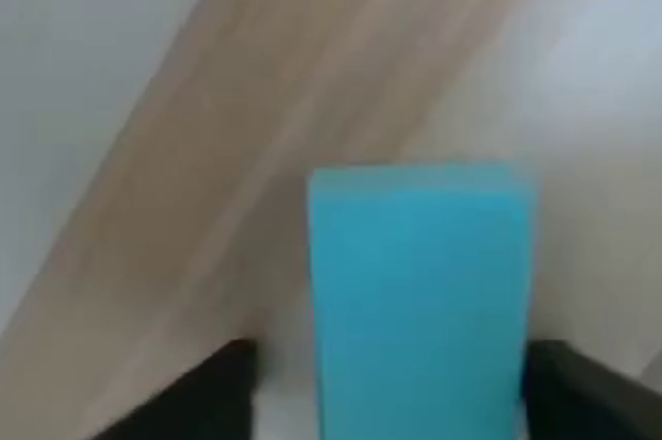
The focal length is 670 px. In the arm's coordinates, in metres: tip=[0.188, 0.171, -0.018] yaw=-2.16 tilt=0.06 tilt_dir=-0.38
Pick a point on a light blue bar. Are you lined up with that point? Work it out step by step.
Light blue bar: at (421, 357)
Spot straight below the gripper: (388, 367)
Gap right in the picture ≈ 0.002 m
Gap up in the picture ≈ 0.012 m
Picture right, in the arm's axes = (cos(yaw), sin(yaw)) = (cos(-2.16), sin(-2.16)) = (-0.556, -0.831)
Picture up, in the arm's axes = (-sin(yaw), cos(yaw)) = (0.831, -0.556)
Move = gap right × picture right + gap up × picture up = 0.002 × (-0.556, -0.831) + 0.012 × (0.831, -0.556) = (0.009, -0.008) m
Goal = tip + move = (0.188, 0.171) + (0.009, -0.008) = (0.197, 0.163) m
Distance to move = √(0.009² + (-0.008)²) = 0.012 m
Lined up (within 0.02 m)? 0.012 < 0.02, so yes
